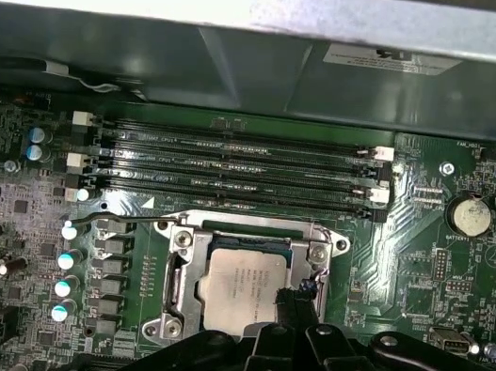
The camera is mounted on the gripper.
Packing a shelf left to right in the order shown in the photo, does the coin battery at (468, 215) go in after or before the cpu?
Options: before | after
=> after
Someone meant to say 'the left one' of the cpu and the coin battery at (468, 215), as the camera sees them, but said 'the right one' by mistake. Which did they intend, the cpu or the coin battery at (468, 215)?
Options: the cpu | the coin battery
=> the cpu
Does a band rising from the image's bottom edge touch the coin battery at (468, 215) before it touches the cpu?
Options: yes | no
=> no
